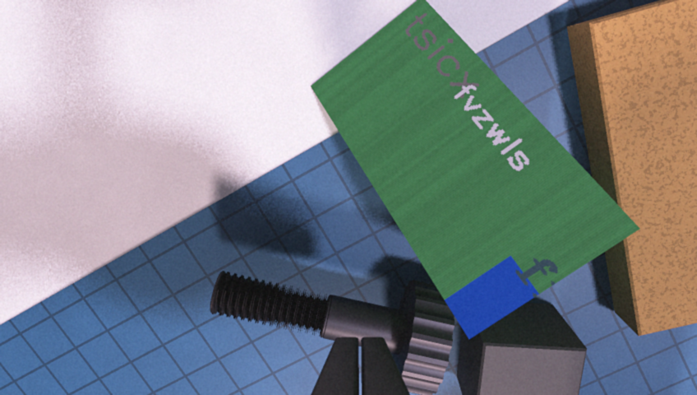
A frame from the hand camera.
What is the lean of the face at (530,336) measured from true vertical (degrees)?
0°
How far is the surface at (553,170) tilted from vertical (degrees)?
48°
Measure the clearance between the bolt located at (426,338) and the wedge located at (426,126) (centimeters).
0.9 cm
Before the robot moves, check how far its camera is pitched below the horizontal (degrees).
75°
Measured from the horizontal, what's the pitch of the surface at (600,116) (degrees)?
89°
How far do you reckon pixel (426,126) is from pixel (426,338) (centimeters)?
6.8 cm
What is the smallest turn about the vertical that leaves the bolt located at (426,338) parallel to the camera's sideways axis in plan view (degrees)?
13°
